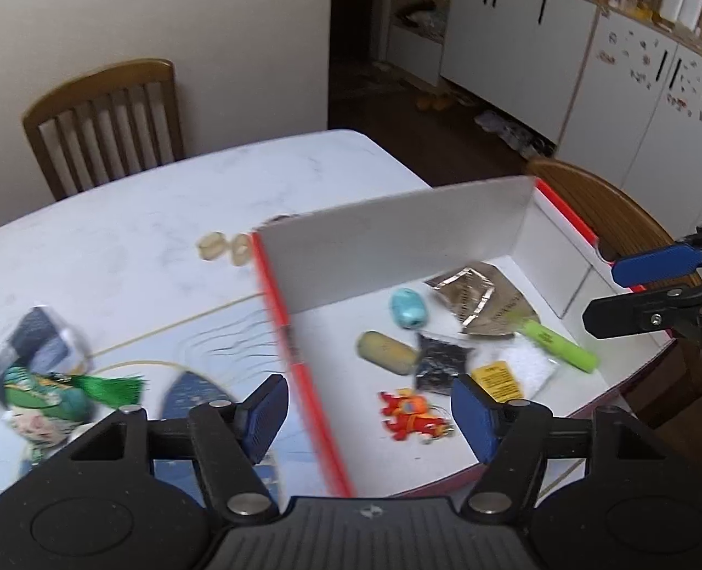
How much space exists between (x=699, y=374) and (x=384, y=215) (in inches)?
17.32

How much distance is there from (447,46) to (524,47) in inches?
24.89

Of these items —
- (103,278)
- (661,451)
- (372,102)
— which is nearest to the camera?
(661,451)

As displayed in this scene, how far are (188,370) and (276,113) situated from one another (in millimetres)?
1163

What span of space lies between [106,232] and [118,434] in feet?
1.51

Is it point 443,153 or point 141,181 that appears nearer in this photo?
point 141,181

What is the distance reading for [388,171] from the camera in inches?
21.78

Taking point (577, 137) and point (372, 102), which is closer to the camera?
point (577, 137)

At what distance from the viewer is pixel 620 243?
520mm

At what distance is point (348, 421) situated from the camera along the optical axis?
12.26 inches

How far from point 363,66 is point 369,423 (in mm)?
3016

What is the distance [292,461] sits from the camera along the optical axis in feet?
0.95

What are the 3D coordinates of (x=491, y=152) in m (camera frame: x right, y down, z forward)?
(0.782, -0.744, 2.126)

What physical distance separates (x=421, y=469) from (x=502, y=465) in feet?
0.79

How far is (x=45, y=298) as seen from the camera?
37.9 centimetres

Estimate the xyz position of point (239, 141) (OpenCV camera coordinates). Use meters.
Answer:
(-0.380, -0.484, 1.295)

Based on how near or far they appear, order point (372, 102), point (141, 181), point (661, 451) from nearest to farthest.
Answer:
point (661, 451) → point (141, 181) → point (372, 102)

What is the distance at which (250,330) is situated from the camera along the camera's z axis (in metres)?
0.37

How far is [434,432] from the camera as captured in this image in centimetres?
29.8

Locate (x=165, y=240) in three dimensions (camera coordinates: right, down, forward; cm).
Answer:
(-21.7, -5.1, 44.5)

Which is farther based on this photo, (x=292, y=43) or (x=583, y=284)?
(x=292, y=43)

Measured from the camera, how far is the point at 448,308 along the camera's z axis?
39.2cm

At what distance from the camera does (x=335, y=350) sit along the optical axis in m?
0.36
